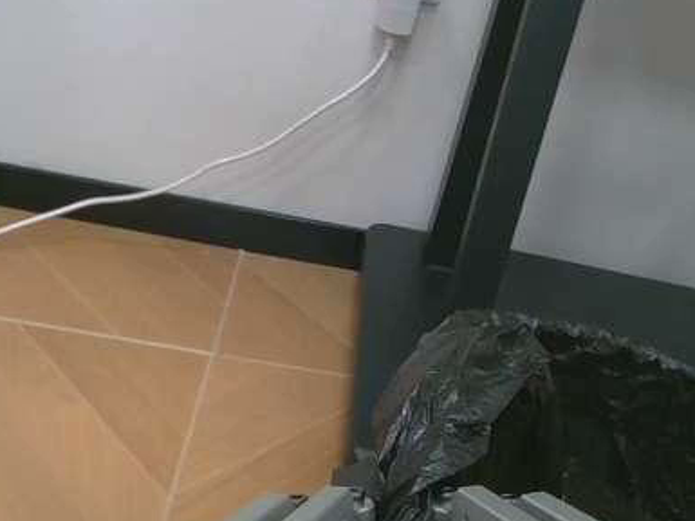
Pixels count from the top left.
Is the spot at pixel (132, 195) more distant from the camera than 0.4 meters? True or false?
Answer: true
What distance is the spot at pixel (186, 201) from the camera at? In m, please.
Answer: I'd say 0.927 meters.
how about the spot at pixel (632, 384), is it farther than 0.11 meters from the camera
True or false?
Answer: true
